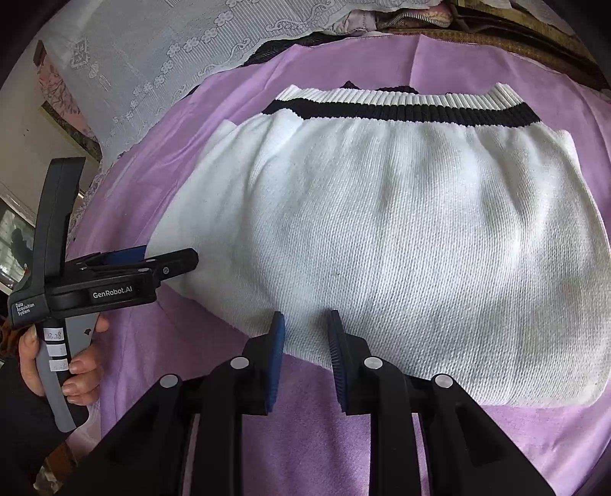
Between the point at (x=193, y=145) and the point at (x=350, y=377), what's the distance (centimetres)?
37.5 centimetres
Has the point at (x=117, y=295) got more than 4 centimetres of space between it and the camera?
Yes
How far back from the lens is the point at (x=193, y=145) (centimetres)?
Its depth is about 30.8 centimetres.
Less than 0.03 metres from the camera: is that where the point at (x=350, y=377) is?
No
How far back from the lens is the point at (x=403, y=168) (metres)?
It's 0.121 metres away.
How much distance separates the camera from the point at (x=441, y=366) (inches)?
Its depth is about 3.3 inches.
